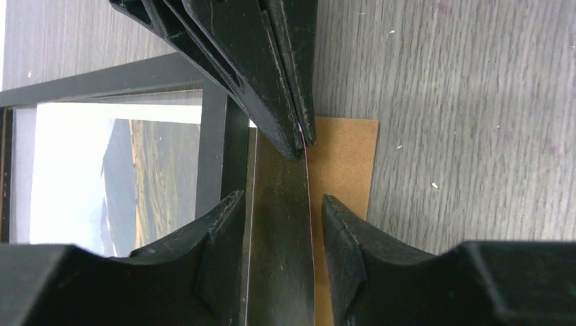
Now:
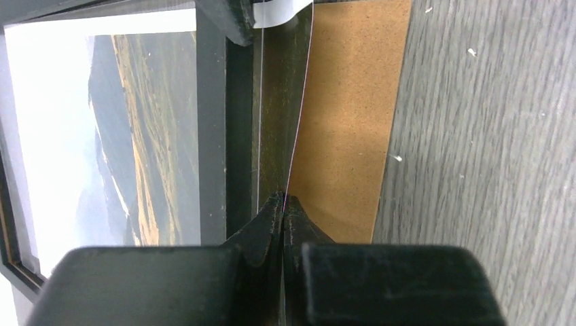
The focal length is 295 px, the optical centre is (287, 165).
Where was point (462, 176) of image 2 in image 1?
hidden
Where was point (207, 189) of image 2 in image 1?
hidden
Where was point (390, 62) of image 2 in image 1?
[362, 169]
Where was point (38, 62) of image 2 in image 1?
[61, 133]
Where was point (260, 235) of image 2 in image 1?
on the gripper
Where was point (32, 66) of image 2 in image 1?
[56, 136]
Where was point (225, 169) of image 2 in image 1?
hidden
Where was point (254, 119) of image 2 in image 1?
[247, 207]
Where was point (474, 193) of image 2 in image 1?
hidden
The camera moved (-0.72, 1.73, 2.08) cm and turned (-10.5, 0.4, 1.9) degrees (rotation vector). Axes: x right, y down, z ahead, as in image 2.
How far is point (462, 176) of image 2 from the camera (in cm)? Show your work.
Same point in image 1: hidden, so can't triangulate
Estimated depth ≈ 11.9 cm
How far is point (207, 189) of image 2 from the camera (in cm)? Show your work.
Same point in image 1: hidden, so can't triangulate
Estimated depth ≈ 15.9 cm
